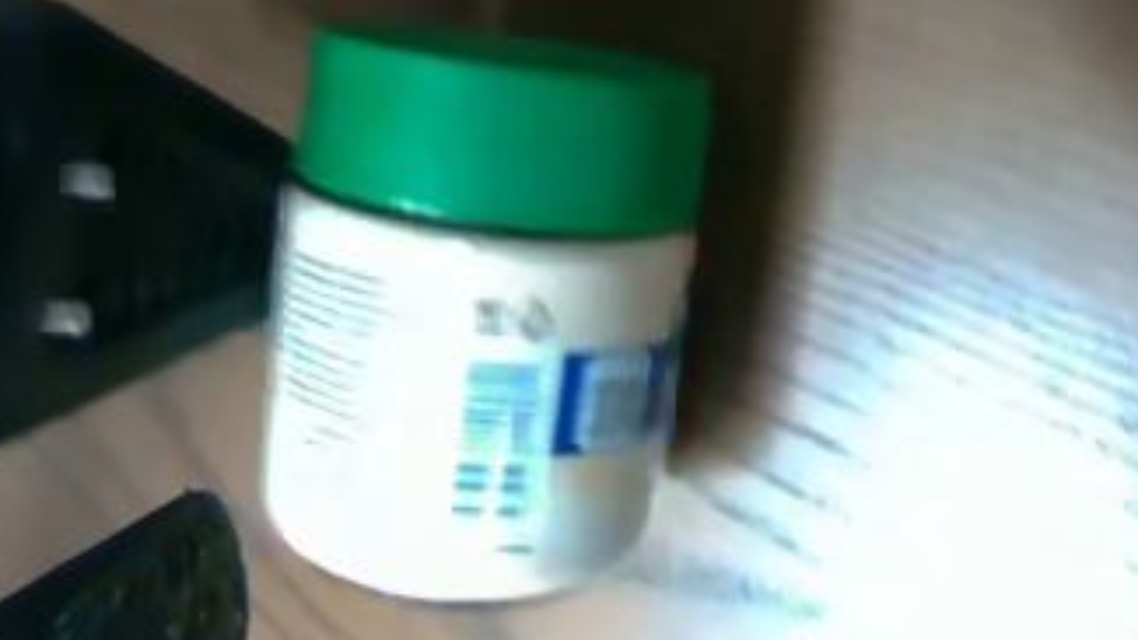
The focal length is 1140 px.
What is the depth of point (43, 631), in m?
0.07
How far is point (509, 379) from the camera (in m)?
0.17
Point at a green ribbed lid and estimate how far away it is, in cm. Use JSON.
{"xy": [495, 131], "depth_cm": 16.0}
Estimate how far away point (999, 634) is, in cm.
18.9
